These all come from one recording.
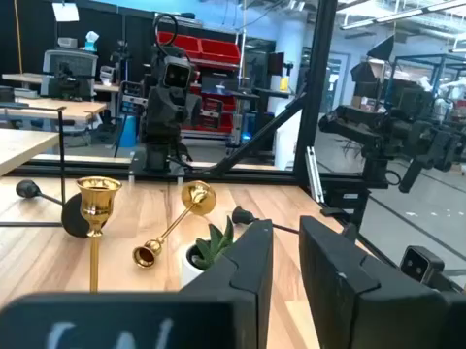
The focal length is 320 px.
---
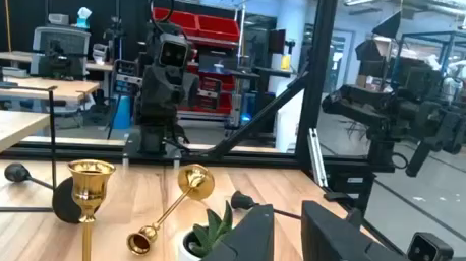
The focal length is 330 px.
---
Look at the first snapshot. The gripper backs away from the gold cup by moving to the right.
